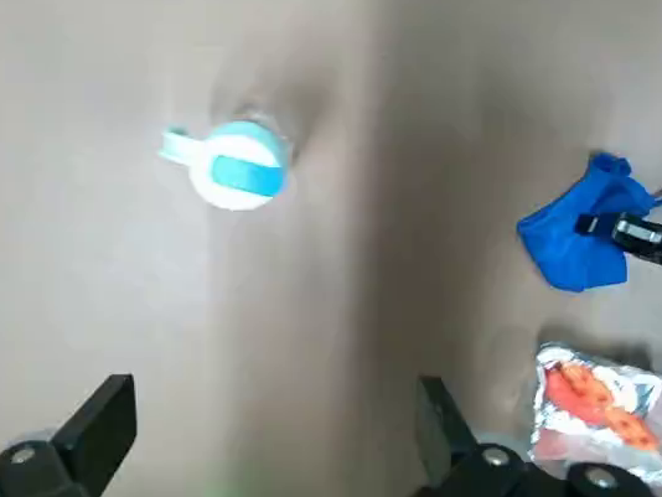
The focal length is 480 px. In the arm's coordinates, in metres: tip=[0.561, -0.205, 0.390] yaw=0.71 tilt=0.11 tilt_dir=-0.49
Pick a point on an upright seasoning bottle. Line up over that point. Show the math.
Upright seasoning bottle: pixel (243, 166)
Where the gripper would land: (288, 192)
Error right in the picture: about -0.029 m
Error up in the picture: about 0.050 m
Picture right, in the arm's axes = (cos(yaw), sin(yaw)) = (cos(0.71), sin(0.71)) = (0.758, 0.652)
Picture up, in the arm's axes = (-sin(yaw), cos(yaw)) = (-0.652, 0.758)
Move = error right * picture right + error up * picture up = -0.029 * (0.758, 0.652) + 0.050 * (-0.652, 0.758) = (-0.055, 0.019) m
Target = tip + move = (0.561, -0.205) + (-0.055, 0.019) = (0.506, -0.186) m
Length of the move = sqrt((-0.055)^2 + 0.019^2) = 0.058 m
Lined up before the move (within 0.02 m)? 0.058 >= 0.02, so no
